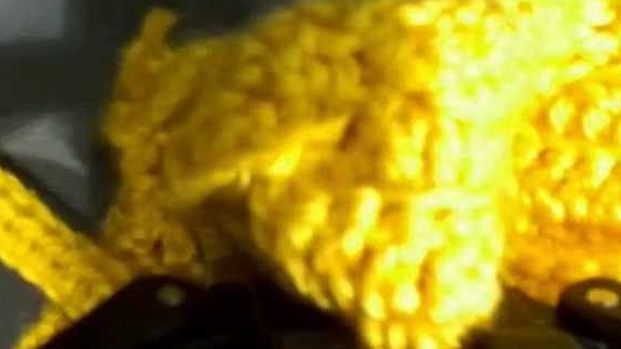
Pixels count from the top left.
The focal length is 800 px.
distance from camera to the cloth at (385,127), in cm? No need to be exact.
12 cm
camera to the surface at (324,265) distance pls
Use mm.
115 mm
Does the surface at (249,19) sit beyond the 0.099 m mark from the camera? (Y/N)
Y
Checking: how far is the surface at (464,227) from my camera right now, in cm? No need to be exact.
12 cm
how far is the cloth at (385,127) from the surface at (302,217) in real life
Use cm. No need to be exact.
2 cm
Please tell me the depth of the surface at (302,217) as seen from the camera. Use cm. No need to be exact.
12 cm
